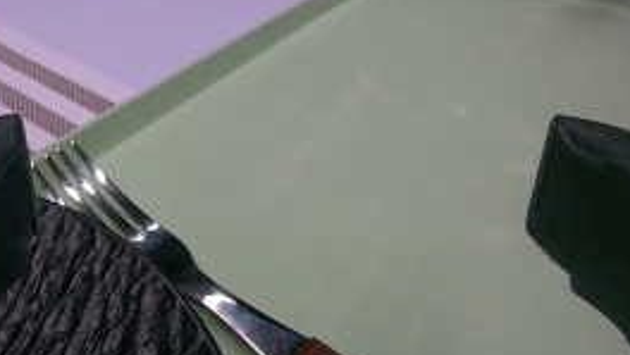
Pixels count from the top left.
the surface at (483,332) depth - 0.159 metres
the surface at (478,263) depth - 0.179 metres
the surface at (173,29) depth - 0.293 metres
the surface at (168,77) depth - 0.228 metres
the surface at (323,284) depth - 0.164 metres
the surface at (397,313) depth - 0.160 metres
